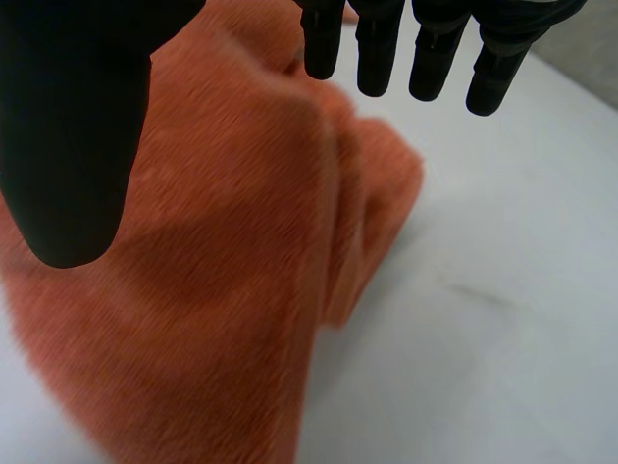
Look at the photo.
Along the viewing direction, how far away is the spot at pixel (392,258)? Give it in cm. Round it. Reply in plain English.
24 centimeters, roughly.

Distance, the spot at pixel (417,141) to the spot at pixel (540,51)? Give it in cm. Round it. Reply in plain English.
That's roughly 43 centimeters.

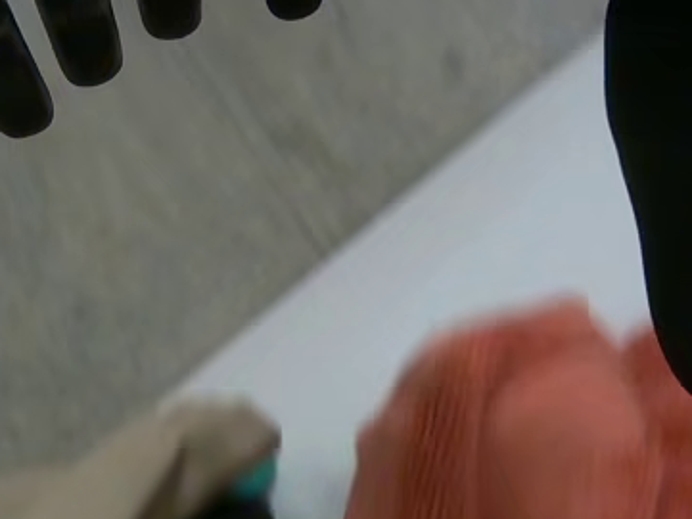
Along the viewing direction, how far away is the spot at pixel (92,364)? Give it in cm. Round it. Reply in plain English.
60 centimeters, roughly.

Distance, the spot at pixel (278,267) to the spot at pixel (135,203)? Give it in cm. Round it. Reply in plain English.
That's roughly 14 centimeters.

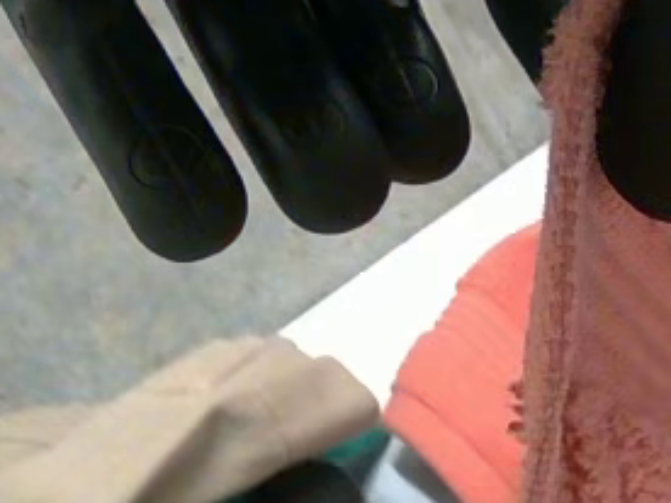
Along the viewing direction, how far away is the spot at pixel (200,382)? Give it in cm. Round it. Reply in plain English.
28 centimeters, roughly.

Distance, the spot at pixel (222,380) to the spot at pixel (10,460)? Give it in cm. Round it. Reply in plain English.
That's roughly 13 centimeters.

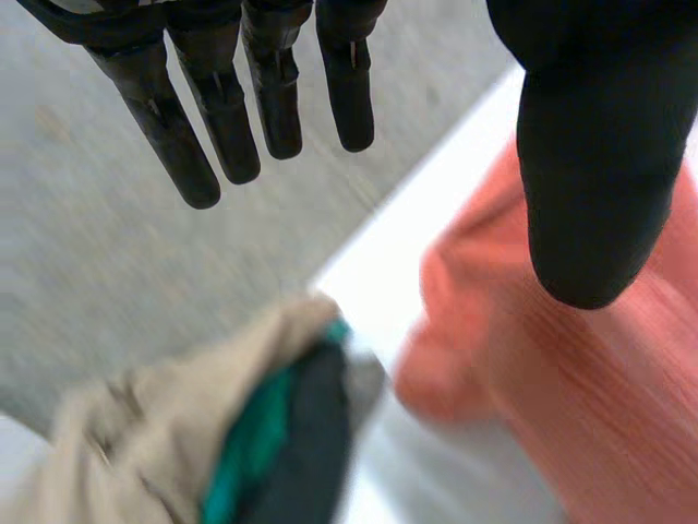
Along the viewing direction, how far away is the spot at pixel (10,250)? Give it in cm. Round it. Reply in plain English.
55 centimeters, roughly.

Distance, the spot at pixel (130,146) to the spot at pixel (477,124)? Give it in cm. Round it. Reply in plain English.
That's roughly 52 centimeters.

